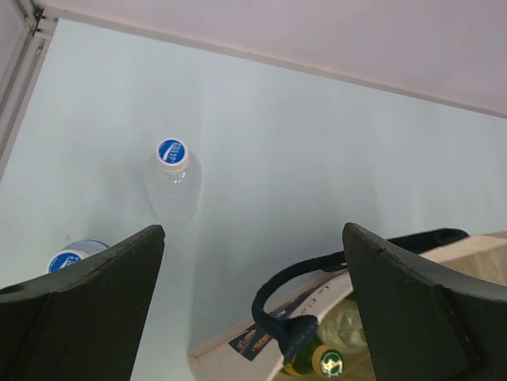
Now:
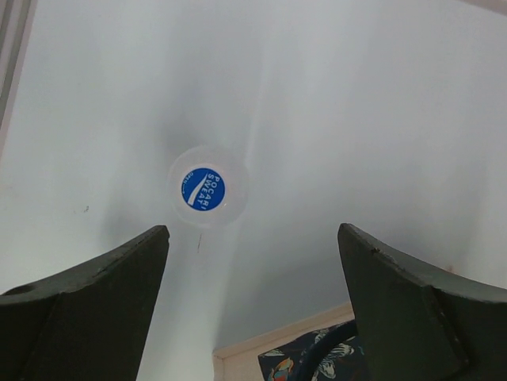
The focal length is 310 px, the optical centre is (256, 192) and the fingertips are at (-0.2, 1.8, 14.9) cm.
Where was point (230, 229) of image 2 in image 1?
[190, 237]
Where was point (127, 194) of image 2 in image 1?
[103, 221]
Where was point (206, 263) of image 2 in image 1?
[173, 270]
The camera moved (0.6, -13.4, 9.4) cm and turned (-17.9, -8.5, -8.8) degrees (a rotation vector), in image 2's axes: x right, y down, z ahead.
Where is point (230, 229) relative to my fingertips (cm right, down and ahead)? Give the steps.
Match in image 1: (190, 237)
Lens distortion: small
Corrected for the turn = (190, 237) rotated by (17.9, 8.5, 8.8) degrees = (238, 133)
Shift in y = 133 - 229 = -96 px
Pixels from centre = 133 - 192 = -59 px
Depth = (focal length · move down - pixels from centre · move ahead) / shift = (310 · (-13.4) - (-59) · 9.4) / (-96) = (-4154 - (-554.6)) / (-96) = -3599.4 / (-96) = 37.5 cm
Right of the camera = (x - centre x) · depth / focal length = (230 - 256) · 37.5 / 310 = -3.1 cm
Down from the camera = (y - centre y) · depth / focal length = (229 - 192) · 37.5 / 310 = 4.5 cm
From the fingertips = (right, down, depth) - fingertips = (-3.1, 4.5, 37.5) - (-0.2, 1.8, 14.9) = (-2.9, 2.7, 22.6) cm
Between the fingers? no
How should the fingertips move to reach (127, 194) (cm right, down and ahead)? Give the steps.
Match in image 1: (103, 221)
Lens distortion: small
Corrected for the turn = (103, 221) rotated by (17.9, 8.5, 8.8) degrees = (158, 104)
Shift in y = 104 - 194 = -90 px
Pixels from centre = 104 - 192 = -88 px
Depth = (focal length · move down - pixels from centre · move ahead) / shift = (310 · (-13.4) - (-88) · 9.4) / (-90) = (-4154 - (-827.2)) / (-90) = -3326.8 / (-90) = 37.0 cm
Right of the camera = (x - centre x) · depth / focal length = (127 - 256) · 37.0 / 310 = -15.4 cm
Down from the camera = (y - centre y) · depth / focal length = (194 - 192) · 37.0 / 310 = 0.2 cm
From the fingertips = (right, down, depth) - fingertips = (-15.4, 0.2, 37.0) - (-0.2, 1.8, 14.9) = (-15.2, -1.6, 22.1) cm
Between the fingers? no
